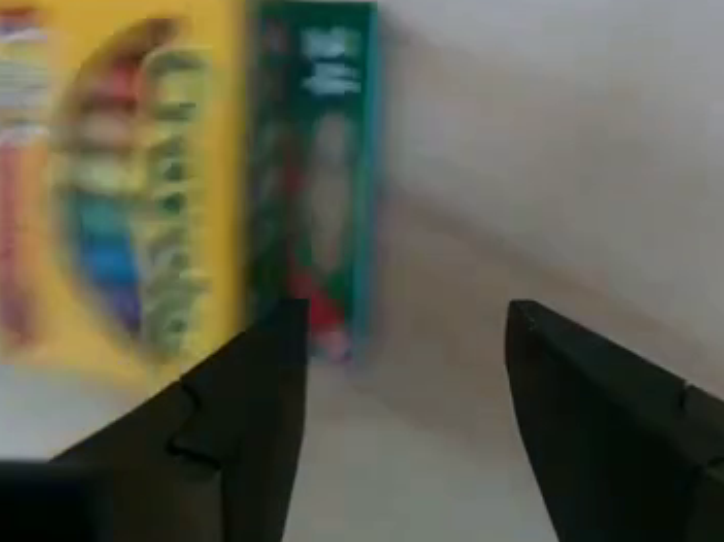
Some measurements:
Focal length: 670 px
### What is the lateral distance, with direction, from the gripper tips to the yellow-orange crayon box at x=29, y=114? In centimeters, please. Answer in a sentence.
To line the gripper up with the yellow-orange crayon box, it needs to move 5.9 cm left.

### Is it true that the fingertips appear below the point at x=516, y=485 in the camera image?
No.

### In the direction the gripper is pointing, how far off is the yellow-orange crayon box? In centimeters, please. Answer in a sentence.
Measured along the approach axis, the fingertips are short of the yellow-orange crayon box by 0.6 cm.

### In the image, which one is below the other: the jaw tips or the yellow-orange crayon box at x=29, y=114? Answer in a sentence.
In the image, the jaw tips are below the yellow-orange crayon box at x=29, y=114.

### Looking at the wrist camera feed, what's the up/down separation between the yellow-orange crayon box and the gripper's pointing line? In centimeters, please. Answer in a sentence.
In tool coordinates, the vertical delta from the gripper's pointing axis to the yellow-orange crayon box is 3.4 cm up.

